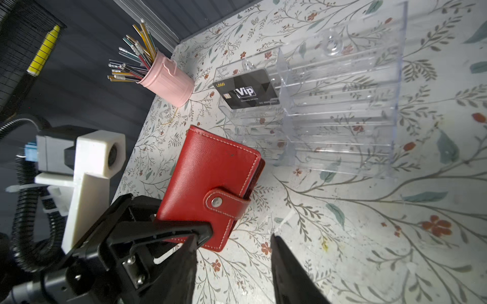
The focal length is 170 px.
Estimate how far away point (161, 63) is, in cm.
40.0
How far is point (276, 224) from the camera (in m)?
0.223
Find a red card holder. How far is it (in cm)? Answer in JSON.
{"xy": [219, 168], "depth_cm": 14.5}
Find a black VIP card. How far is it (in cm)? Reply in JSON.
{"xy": [246, 91], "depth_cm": 23.0}
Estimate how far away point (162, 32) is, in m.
0.649
